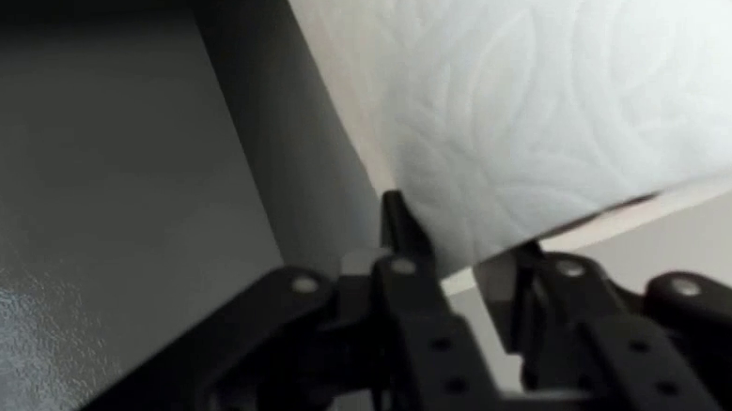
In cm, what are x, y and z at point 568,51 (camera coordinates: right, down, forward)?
(3.8, -2.9, 13.2)

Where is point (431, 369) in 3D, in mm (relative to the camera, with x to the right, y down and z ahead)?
(9, 22, 94)

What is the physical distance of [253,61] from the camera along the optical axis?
2.122 ft

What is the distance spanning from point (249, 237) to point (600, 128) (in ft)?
1.45

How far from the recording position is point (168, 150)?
537 mm

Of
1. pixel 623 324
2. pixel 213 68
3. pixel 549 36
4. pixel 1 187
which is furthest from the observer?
pixel 213 68

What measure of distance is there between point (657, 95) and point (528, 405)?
65mm

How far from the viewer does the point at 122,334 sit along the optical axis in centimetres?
48.7

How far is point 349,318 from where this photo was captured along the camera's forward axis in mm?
122

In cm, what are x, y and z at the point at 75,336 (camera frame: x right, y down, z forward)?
(-20.2, 9.1, 47.2)

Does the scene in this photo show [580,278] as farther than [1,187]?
No

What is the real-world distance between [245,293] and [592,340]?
0.06 m

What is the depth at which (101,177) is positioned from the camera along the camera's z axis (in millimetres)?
506

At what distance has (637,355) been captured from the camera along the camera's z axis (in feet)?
0.33

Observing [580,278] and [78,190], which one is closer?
[580,278]

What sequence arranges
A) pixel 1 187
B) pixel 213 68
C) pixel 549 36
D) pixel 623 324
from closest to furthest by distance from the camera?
1. pixel 623 324
2. pixel 549 36
3. pixel 1 187
4. pixel 213 68

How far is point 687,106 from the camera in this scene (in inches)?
5.03

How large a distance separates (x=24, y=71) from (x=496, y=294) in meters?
0.46

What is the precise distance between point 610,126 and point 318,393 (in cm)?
7.2

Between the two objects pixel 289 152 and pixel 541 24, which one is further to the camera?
pixel 289 152

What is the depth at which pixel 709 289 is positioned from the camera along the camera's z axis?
0.12m

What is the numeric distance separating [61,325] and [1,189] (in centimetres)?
10.5

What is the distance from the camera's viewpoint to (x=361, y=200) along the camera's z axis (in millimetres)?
651
